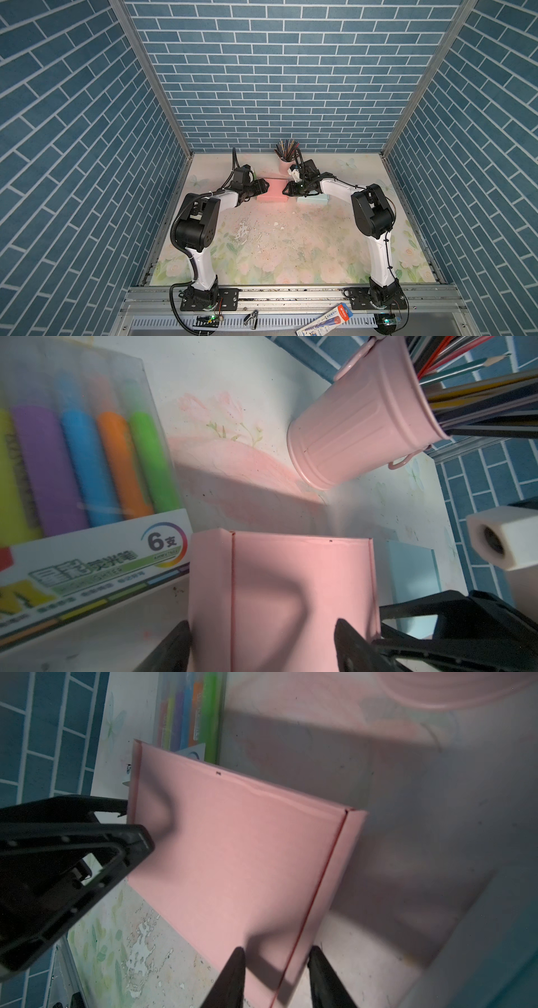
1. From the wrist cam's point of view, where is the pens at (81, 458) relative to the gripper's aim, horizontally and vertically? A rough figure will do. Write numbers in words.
Left: ninety-seven millimetres; up: seventy millimetres
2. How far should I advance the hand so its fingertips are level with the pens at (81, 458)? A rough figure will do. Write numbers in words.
Forty-six millimetres
